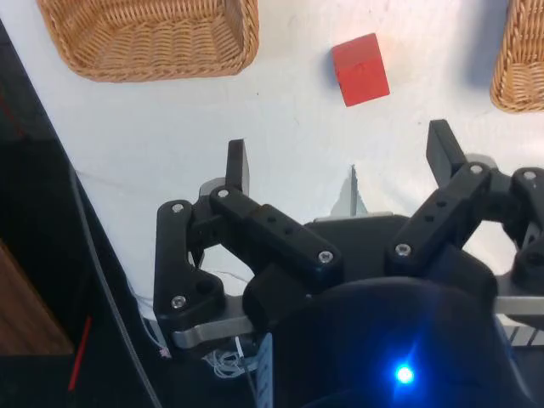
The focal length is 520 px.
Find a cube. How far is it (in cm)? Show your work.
Position in the image: (360, 69)
Endpoints: (351, 40), (367, 100)
Span in pixels = sqrt((367 - 351)^2 + (100 - 40)^2) = 62 px
Actual span: about 6.7 cm
Depth = focal length * actual span / span in pixels = 520 * 6.7 / 62 = 56.2 cm
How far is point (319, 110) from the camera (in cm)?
63.0
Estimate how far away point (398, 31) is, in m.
0.557
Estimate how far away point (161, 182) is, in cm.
72.3
